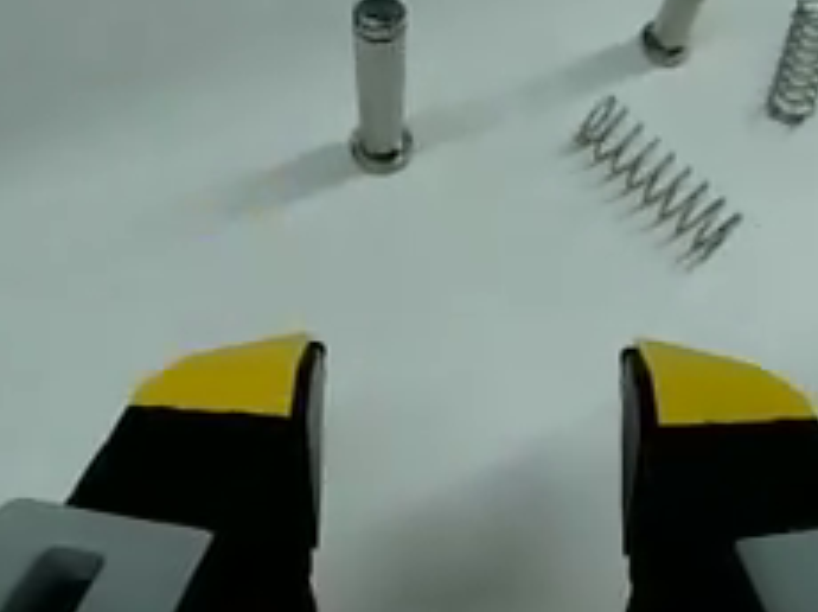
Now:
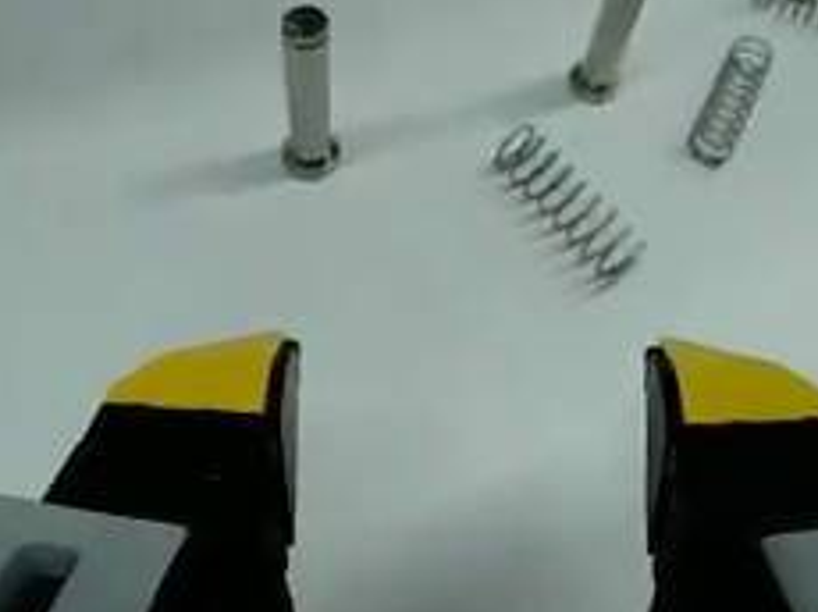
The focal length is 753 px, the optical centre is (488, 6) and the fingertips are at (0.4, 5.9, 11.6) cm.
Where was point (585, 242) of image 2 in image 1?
[677, 215]
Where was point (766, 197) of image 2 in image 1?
out of view
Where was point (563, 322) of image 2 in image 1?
[661, 298]
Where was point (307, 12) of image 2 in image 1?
[381, 2]
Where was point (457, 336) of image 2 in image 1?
[556, 327]
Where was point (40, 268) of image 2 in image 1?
[102, 298]
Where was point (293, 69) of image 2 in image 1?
[365, 62]
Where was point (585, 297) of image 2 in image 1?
[682, 271]
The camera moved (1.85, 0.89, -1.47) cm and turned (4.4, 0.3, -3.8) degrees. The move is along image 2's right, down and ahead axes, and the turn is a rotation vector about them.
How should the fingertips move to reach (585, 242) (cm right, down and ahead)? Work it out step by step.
Same point in image 1: (677, 215)
Lens distortion: small
Without the rotation = (677, 215) rotated by (-4.4, -0.3, 3.8) degrees = (661, 291)
Disparity in x = 661 - 585 = 76 px
Pixels from centre = 661 - 488 = 173 px
Depth = (focal length * move right - pixels from centre * move ahead) / disparity = (753 * 1.85 - 173 * (-1.47)) / 76 = (1393.05 - (-254.31)) / 76 = 1647.36 / 76 = 21.7 cm
Right of the camera: about 2.9 cm
Down from the camera: about 7.1 cm
From the fingertips = (right, down, depth) - fingertips = (2.9, 7.1, 21.7) - (0.4, 5.9, 11.6) = (2.5, 1.2, 10.1) cm
If I closed now, would that point be between the fingertips? no
